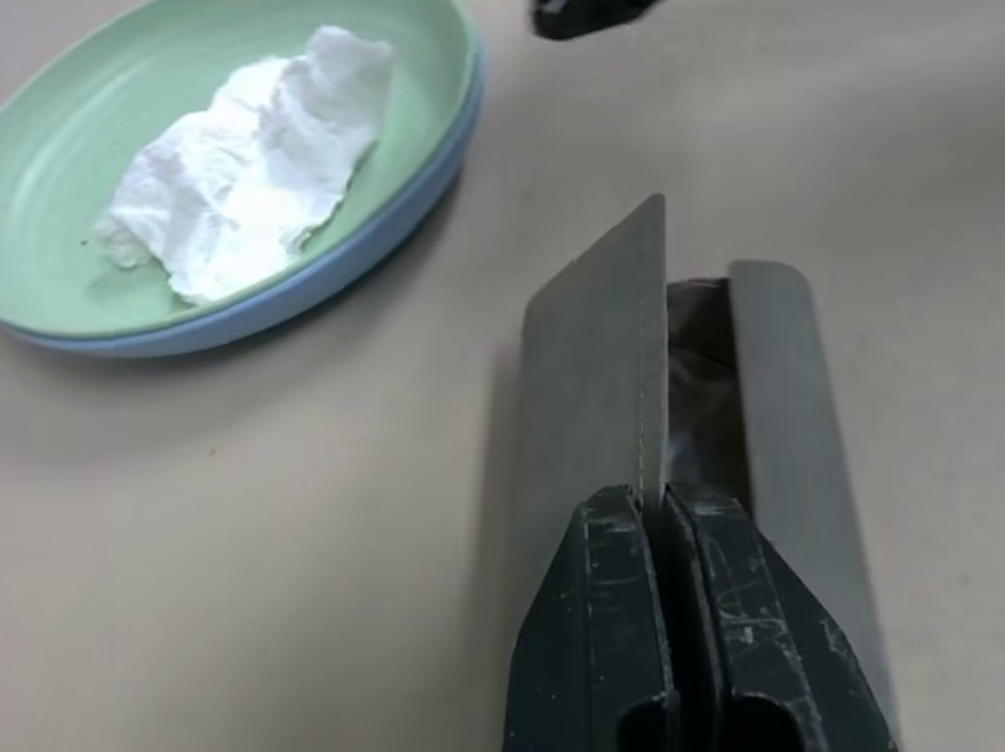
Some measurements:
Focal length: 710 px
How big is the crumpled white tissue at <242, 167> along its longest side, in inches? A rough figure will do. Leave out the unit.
4
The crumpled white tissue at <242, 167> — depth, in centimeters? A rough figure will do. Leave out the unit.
23
